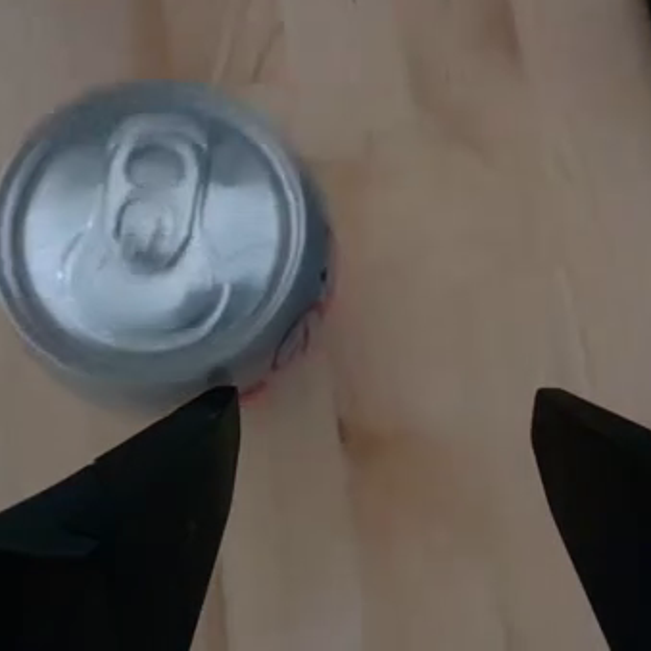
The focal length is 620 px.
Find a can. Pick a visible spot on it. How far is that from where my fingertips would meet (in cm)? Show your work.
Where the fingertips would meet: pixel (392, 419), depth ≈ 11.0 cm
Can: pixel (162, 231), depth ≈ 10.8 cm
Ahead = object depth − fingertip depth = 10.8 − 11.0 = -0.2 cm
Right of the fingertips ≈ -4.0 cm
Down from the fingertips ≈ -3.3 cm
Distance = √(ahead² + right² + down²) = √((-0.2)² + (-4.0)² + (-3.3)²) = 5.2 cm
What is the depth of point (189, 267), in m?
0.11
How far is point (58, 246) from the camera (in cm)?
10.8
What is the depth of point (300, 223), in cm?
11.1
